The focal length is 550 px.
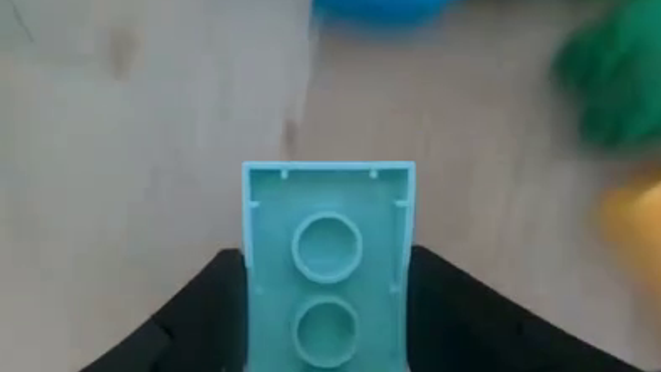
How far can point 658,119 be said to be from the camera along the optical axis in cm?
12.1

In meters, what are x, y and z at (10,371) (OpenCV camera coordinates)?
(-0.082, 0.048, 0.130)

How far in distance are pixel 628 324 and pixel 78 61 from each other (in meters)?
0.16

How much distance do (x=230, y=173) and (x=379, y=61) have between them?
0.05 meters

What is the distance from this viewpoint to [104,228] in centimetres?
13.5

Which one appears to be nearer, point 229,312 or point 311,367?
point 229,312

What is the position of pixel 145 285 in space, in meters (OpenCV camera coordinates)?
(-0.048, 0.026, 0.135)

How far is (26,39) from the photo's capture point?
0.14 meters

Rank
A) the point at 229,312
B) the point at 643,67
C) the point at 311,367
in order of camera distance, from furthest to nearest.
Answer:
the point at 643,67
the point at 311,367
the point at 229,312

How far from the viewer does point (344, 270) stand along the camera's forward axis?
0.10m

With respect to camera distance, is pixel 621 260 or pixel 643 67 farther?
pixel 621 260

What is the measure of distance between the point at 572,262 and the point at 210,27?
0.11 meters

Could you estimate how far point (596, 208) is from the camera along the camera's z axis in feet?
0.48

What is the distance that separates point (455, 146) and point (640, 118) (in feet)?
0.13

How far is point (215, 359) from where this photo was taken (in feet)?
0.23

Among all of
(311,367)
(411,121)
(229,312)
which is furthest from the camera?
(411,121)

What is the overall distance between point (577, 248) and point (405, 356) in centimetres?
7.2

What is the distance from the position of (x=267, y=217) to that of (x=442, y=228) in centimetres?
5.9

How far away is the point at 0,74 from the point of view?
5.27 inches

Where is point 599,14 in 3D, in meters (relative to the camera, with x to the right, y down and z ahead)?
(0.070, -0.045, 0.151)

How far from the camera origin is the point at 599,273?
0.483 ft

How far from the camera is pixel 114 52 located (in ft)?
0.45
